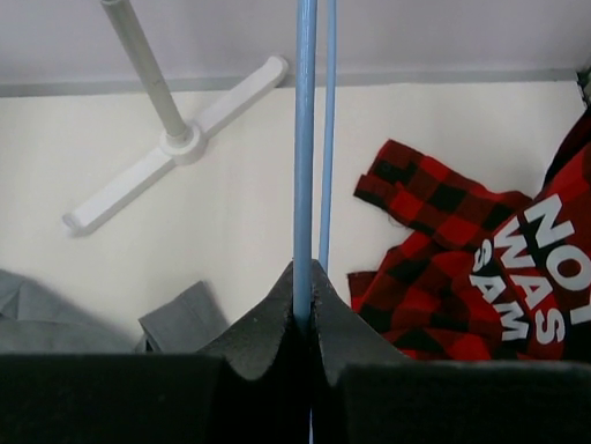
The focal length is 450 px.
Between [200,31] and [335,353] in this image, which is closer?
[335,353]

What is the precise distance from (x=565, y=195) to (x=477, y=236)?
201 millimetres

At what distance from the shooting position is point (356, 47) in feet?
2.063

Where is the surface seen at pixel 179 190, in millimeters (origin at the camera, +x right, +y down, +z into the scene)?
(-153, -42, 604)

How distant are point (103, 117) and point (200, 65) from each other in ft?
0.522

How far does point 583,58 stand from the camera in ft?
2.085

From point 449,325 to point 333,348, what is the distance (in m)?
0.409

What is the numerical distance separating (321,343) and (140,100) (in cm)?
66.1

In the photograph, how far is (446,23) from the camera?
585 mm

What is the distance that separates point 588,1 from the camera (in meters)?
0.548

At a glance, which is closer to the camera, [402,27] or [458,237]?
[458,237]

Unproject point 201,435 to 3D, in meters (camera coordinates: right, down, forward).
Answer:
(-0.006, 0.014, 0.031)

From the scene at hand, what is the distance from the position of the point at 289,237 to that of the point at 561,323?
1.036ft

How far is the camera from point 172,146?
1.962 feet

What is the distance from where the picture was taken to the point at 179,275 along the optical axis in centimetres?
55.9

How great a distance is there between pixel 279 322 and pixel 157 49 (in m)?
0.630

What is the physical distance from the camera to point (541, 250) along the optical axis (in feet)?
1.145

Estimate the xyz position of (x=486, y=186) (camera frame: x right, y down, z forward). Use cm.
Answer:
(25.0, -4.6, 57.8)

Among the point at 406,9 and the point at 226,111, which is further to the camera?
the point at 226,111

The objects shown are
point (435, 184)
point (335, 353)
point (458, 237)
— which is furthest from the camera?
point (435, 184)

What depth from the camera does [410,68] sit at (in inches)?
25.97

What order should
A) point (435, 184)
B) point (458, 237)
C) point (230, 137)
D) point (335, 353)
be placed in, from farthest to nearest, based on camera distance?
point (230, 137) → point (435, 184) → point (458, 237) → point (335, 353)

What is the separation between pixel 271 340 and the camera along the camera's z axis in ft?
0.277
